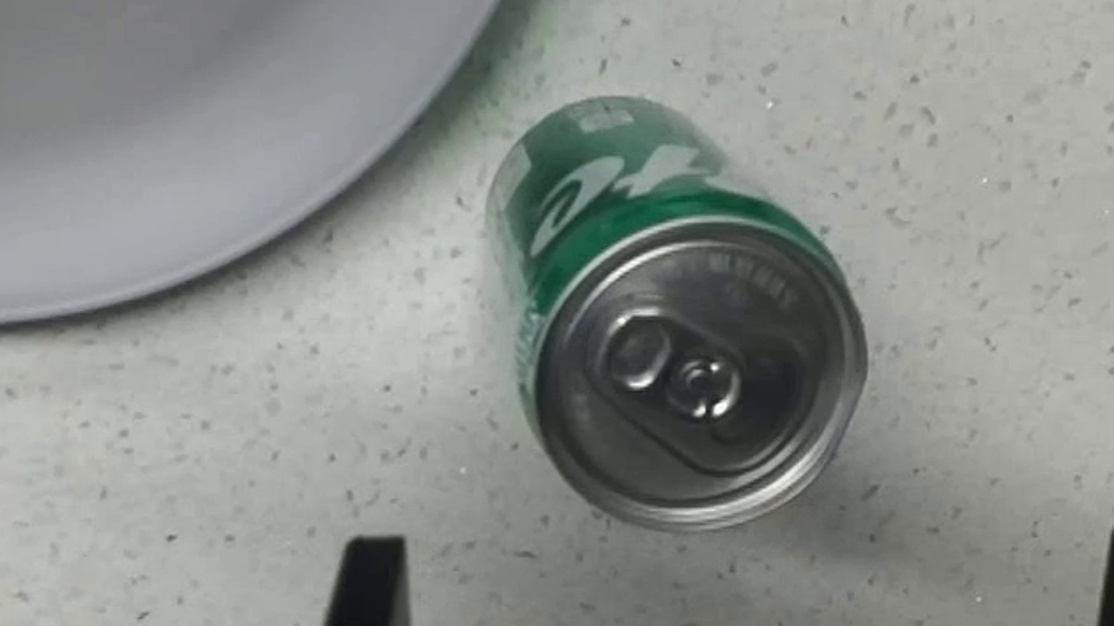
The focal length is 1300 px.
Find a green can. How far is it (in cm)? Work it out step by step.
Position in the image: (679, 289)
Edge pixels: (517, 338), (844, 279)
Size in pixels = √((844 - 517)² + (338 - 279)²) = 332 px
Actual size ≈ 5.1 cm
Distance from the camera = focal length × actual size / size in pixels = 1300 × 5.1 / 332 = 20.0 cm
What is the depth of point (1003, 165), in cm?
30.2
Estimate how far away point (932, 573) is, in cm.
34.8
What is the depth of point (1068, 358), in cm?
32.4
